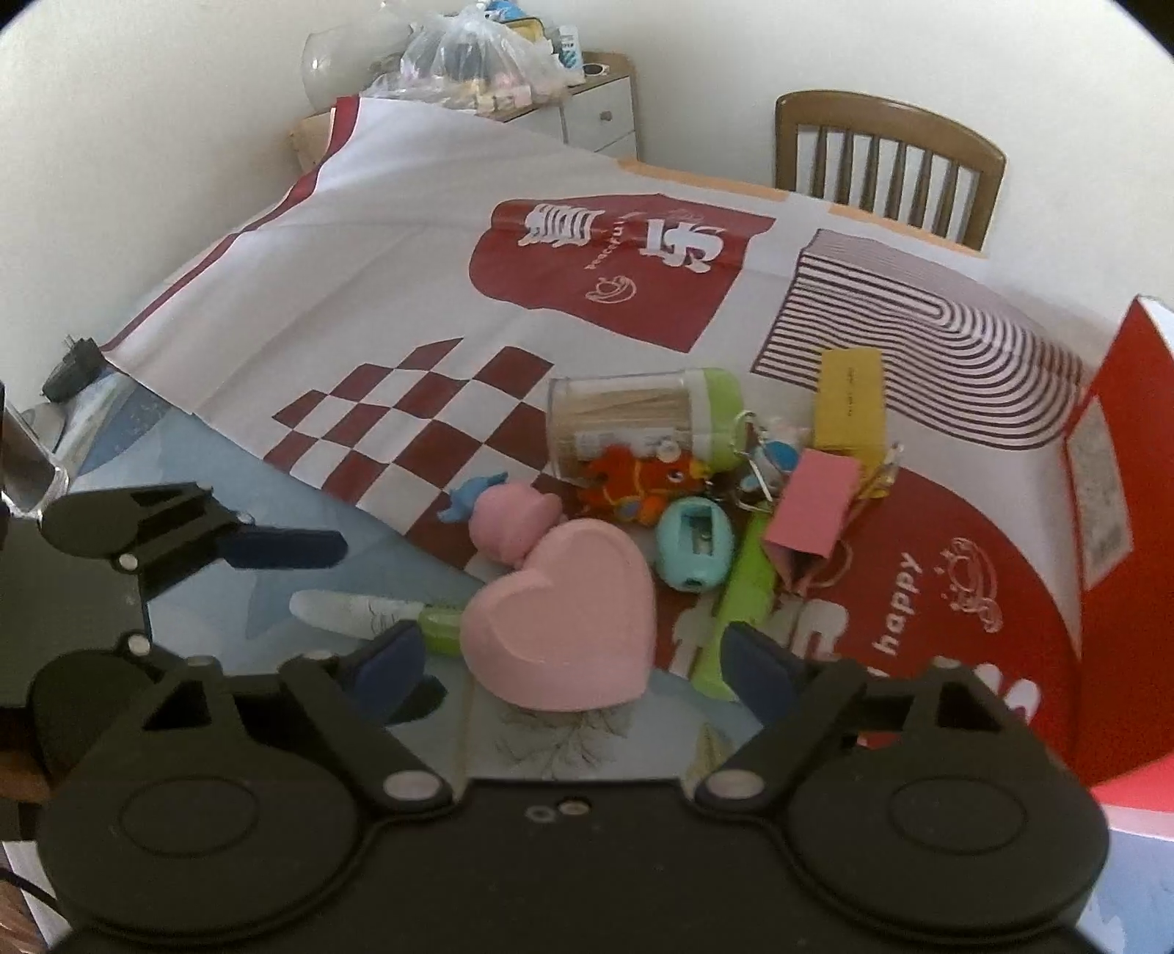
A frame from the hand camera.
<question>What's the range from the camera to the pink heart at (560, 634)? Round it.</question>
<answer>17 centimeters.</answer>
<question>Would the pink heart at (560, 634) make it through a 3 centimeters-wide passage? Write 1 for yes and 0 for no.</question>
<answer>0</answer>
